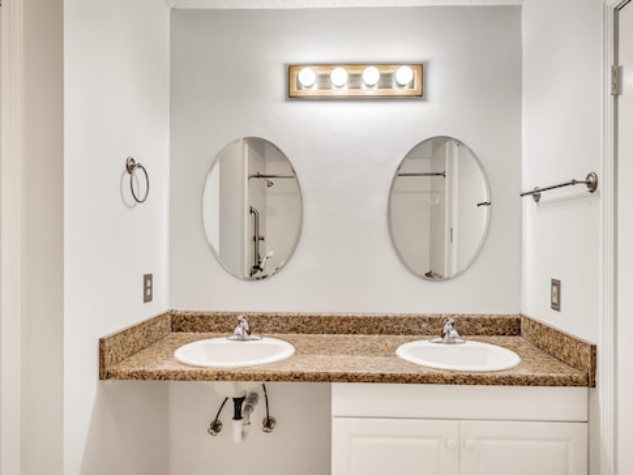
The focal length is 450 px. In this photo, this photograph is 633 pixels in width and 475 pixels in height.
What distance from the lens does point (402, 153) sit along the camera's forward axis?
7.02 feet

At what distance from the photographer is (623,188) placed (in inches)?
52.8

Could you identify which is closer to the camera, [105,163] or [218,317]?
[105,163]

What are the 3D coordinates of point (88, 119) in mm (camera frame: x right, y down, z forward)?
(-737, -381, 1489)

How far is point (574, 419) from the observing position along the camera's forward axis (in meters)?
1.50

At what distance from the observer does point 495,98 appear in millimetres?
2105

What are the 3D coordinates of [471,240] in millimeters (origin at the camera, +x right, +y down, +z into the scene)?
(732, 16, 2103)

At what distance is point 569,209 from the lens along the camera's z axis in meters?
1.64

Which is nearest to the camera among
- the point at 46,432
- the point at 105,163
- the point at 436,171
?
the point at 46,432

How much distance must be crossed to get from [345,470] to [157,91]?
1748 mm

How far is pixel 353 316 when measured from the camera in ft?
6.95

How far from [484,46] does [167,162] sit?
1.60 metres

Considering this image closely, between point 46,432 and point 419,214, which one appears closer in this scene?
point 46,432

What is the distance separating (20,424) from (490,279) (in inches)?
74.4

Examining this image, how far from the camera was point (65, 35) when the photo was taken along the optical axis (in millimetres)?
1367

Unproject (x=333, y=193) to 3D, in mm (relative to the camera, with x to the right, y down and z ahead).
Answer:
(83, -209, 2164)

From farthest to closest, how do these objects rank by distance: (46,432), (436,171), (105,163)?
(436,171), (105,163), (46,432)

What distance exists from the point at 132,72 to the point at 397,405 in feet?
5.29

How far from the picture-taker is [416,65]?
2.10m

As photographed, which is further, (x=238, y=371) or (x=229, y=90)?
(x=229, y=90)

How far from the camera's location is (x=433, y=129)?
6.98 ft

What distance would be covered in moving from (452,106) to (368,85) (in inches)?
16.0

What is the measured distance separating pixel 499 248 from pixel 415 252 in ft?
1.29
